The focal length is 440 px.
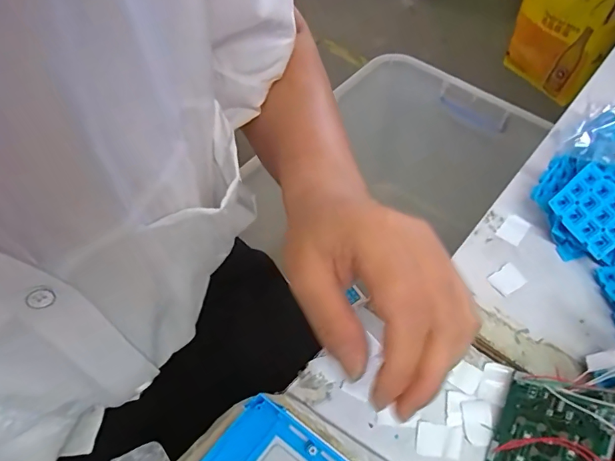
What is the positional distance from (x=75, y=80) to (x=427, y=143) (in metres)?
1.091

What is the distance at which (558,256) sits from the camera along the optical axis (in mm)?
343

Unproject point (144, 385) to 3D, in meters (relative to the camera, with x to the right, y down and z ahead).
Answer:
(-0.096, 0.095, 0.276)

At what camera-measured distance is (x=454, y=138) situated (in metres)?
1.133

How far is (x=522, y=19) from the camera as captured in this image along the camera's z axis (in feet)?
4.924

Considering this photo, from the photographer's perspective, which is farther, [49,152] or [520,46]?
[520,46]

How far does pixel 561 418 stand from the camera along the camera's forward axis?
240mm

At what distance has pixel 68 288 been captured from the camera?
0.748 ft

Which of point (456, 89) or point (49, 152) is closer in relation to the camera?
point (49, 152)

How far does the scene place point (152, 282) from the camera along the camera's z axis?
0.260m

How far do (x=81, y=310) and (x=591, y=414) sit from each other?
280 millimetres

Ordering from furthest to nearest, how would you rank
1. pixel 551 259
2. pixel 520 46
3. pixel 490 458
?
pixel 520 46
pixel 551 259
pixel 490 458

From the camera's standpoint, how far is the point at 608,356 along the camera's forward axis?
0.270 metres

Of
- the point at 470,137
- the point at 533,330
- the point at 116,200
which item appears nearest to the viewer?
the point at 116,200

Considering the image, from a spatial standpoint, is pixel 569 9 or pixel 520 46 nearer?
pixel 569 9

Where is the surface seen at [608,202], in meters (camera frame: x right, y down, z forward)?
(0.233, -0.022, 0.310)

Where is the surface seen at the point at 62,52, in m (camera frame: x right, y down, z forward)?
(-0.096, -0.071, 0.199)

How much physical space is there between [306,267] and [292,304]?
0.245 meters

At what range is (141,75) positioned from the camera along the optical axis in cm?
22.8

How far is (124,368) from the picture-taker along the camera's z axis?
0.257 m

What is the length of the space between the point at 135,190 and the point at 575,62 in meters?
1.541

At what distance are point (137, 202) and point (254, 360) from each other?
0.820ft

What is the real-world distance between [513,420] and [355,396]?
0.350 ft
